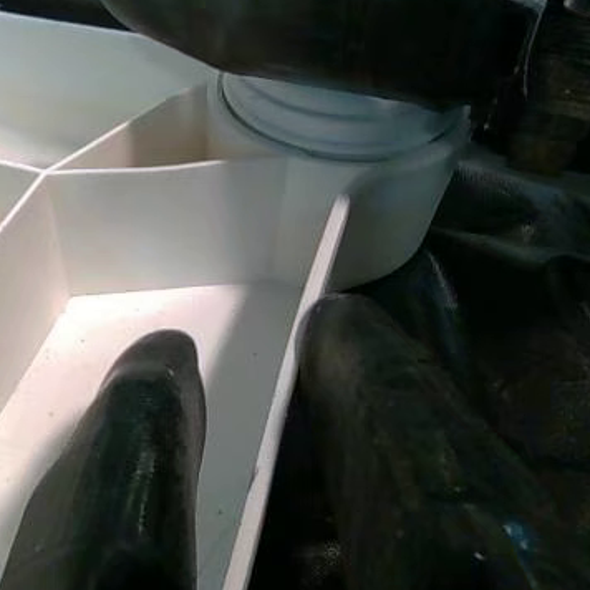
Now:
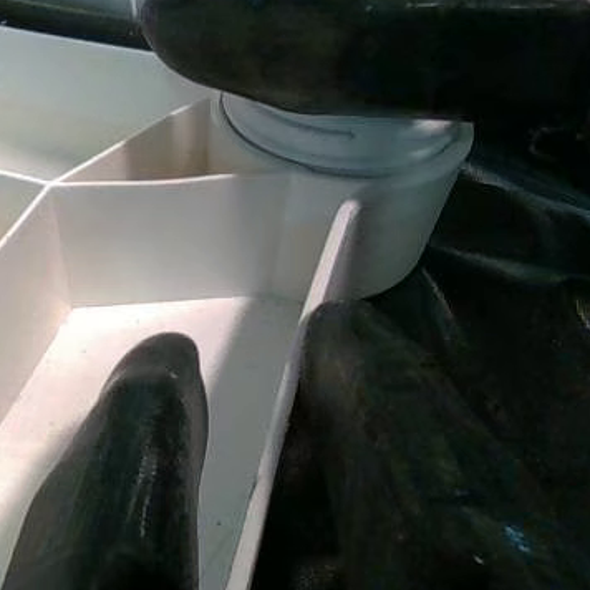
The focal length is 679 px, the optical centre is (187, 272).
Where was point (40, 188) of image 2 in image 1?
[35, 176]
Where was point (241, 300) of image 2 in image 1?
[241, 287]
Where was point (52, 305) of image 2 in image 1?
[50, 295]
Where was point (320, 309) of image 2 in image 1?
[319, 303]
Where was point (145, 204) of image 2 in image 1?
[145, 197]
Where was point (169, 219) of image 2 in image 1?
[171, 212]
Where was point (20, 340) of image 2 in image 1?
[19, 334]
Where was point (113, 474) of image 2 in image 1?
on the gripper
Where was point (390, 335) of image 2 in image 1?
on the gripper
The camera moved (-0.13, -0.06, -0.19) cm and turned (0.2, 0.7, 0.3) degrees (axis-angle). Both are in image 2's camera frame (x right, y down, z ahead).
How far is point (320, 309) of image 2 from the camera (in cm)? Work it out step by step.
In image 1: (319, 303)
Lens distortion: small
With the camera's turn undone = (319, 303) rotated by (-0.2, -0.7, -0.3) degrees = (311, 305)
Shift in x = 311 - 320 = -9 px, too small to triangulate
Estimated depth ≈ 10.1 cm
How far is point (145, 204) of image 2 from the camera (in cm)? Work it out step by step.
In image 1: (145, 197)
Lens distortion: small
With the camera's turn undone = (145, 197) rotated by (-0.2, -0.7, -0.3) degrees = (136, 200)
Shift in x = 136 - 145 = -9 px, too small to triangulate
Estimated depth ≈ 13.2 cm
